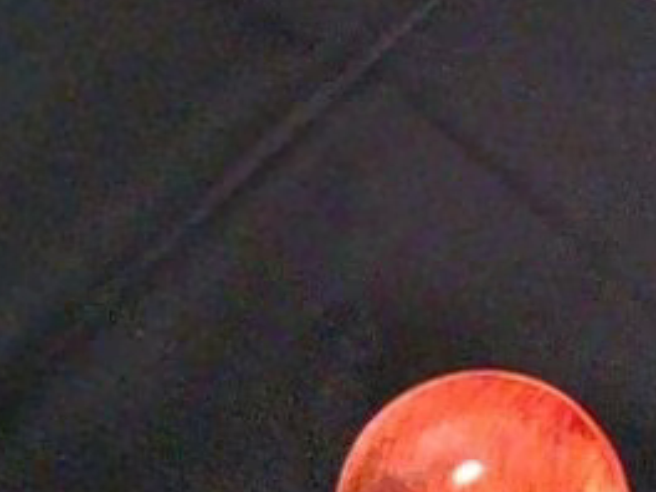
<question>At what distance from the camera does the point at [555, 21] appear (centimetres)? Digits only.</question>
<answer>26.9</answer>
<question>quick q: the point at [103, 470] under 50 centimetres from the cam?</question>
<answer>yes</answer>
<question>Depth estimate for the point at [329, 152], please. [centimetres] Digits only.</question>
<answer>26.0</answer>
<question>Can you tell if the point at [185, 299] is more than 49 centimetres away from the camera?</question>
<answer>no</answer>
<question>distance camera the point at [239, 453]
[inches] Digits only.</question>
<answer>9.1</answer>
